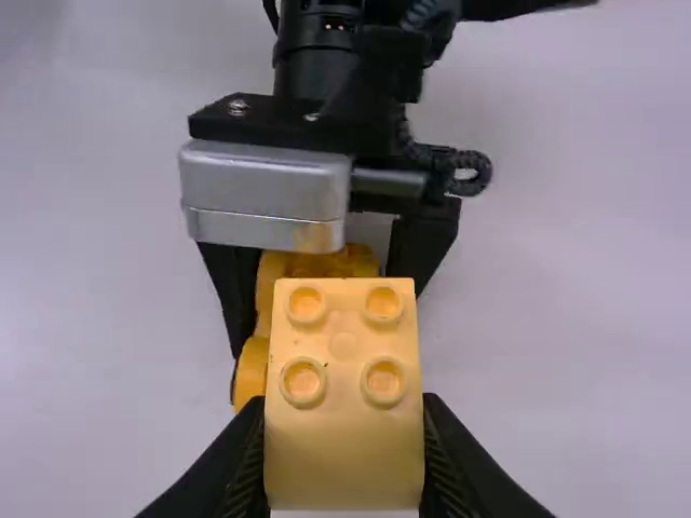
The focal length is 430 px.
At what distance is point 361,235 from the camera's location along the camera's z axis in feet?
0.80

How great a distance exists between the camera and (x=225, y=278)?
176mm

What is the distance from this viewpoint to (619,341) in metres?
0.22

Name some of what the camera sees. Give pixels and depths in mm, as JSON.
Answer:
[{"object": "pale yellow four-stud block", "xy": [342, 431], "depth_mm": 84}]

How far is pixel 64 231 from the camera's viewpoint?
0.763ft

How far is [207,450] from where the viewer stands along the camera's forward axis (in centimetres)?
6.8

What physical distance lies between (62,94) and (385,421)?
305 mm

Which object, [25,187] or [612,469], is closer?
[612,469]

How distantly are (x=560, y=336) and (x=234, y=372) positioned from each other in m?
0.17

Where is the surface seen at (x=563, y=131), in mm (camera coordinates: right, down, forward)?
(145, -89, 282)

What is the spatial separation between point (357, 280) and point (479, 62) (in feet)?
0.90

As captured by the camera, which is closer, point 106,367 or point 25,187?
point 106,367

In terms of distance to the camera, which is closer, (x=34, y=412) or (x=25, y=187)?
(x=34, y=412)

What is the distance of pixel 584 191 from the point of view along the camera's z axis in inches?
10.32

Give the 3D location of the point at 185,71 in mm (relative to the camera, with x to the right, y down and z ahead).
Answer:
(-110, -131, 287)

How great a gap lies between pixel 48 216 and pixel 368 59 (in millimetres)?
209

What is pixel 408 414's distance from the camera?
8.5cm

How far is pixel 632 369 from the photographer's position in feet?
0.71
